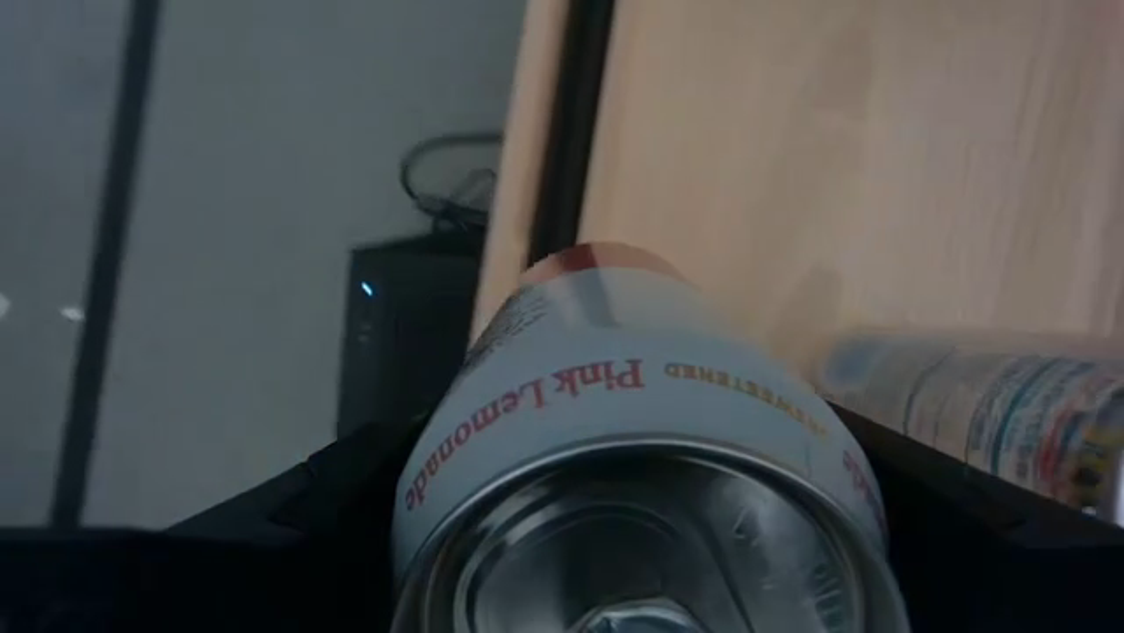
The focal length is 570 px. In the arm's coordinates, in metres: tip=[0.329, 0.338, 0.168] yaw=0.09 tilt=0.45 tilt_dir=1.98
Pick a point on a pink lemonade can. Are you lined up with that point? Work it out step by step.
Pink lemonade can: pixel (641, 438)
Where the gripper would land: (618, 421)
Error right in the image ≈ 0.006 m
Error up in the image ≈ 0.003 m
Image right, in the arm's axes = (cos(yaw), sin(yaw)) = (cos(0.09), sin(0.09)) = (0.996, 0.090)
Image up, in the arm's axes = (-sin(yaw), cos(yaw)) = (-0.090, 0.996)
Move = error right × image right + error up × image up = 0.006 × (0.996, 0.090) + 0.003 × (-0.090, 0.996) = (0.006, 0.004) m
New position = tip + move = (0.329, 0.338) + (0.006, 0.004) = (0.335, 0.342) m
Length of the move = √(0.006² + 0.004²) = 0.007 m
Lined up (within 0.02 m)? 0.007 < 0.02, so yes
